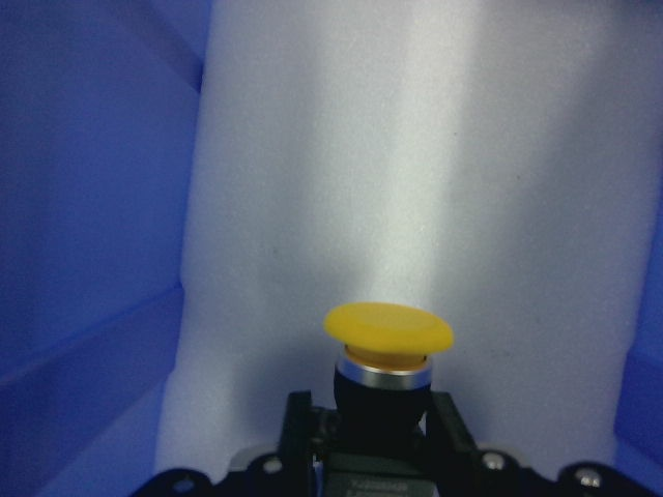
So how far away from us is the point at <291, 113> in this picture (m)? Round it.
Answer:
I'd say 0.18m.
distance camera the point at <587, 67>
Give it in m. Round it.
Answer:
About 0.18m.
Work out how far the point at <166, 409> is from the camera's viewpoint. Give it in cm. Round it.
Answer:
Maybe 19cm.
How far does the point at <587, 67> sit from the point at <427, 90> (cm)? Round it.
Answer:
They're about 6cm apart.
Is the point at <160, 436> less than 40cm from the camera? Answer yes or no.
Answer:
yes
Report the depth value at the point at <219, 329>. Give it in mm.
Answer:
184mm from the camera.
